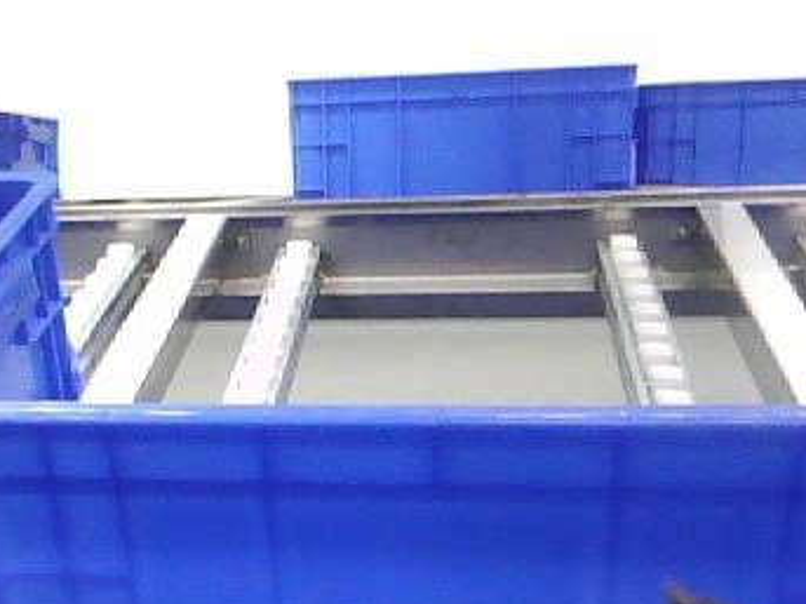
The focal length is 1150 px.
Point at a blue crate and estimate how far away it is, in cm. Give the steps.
Location: (478, 132)
Opposite edges: (295, 142), (630, 126)
Apparent size = √((630 − 295)² + (142 − 126)²) = 335 px
Real size ≈ 41.9 cm
Distance = focal length × real size ÷ apparent size = 1150 × 41.9 ÷ 335 = 143.8 cm
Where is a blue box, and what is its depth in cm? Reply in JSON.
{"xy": [755, 132], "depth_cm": 173.6}
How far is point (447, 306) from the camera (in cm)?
111.4
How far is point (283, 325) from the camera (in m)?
0.957
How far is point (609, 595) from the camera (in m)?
0.478
